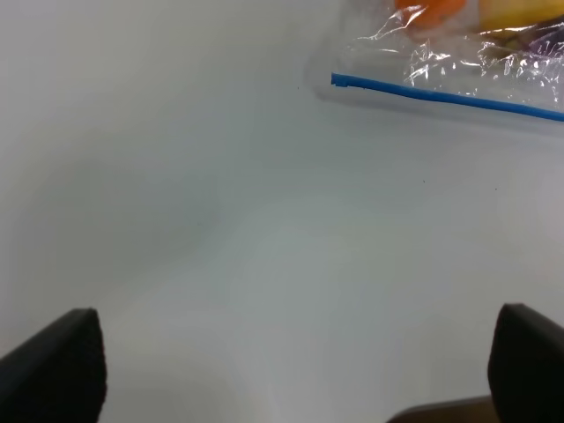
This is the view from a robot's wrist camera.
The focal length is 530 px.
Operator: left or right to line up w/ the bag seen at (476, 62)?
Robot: right
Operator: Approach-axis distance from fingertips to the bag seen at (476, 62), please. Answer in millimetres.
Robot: 390 mm
